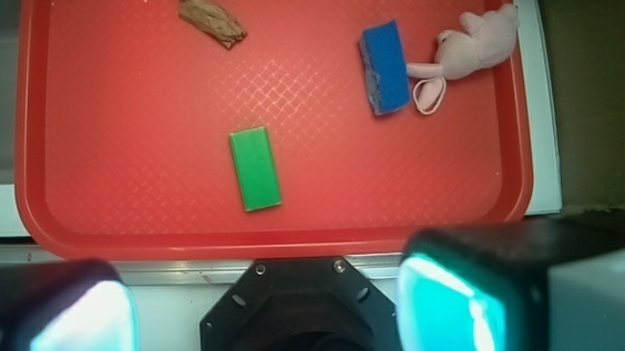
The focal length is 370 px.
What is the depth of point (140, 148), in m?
0.292
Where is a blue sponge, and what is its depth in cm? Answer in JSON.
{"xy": [383, 66], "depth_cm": 29.1}
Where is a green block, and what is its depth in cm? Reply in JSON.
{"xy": [256, 167], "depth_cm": 28.9}
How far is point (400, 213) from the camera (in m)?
0.295
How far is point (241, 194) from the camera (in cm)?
29.3
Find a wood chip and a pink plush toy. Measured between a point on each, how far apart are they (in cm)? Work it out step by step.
Wood chip: pixel (211, 17), depth ≈ 29.8 cm
Pink plush toy: pixel (477, 42), depth ≈ 28.5 cm
Offset across the image ≈ 21.5 cm
Depth offset = 29.8 - 28.5 = 1.3 cm
Total distance = √(offset across the image² + depth offset²) = √(21.5² + 1.3²) = 21.5 cm
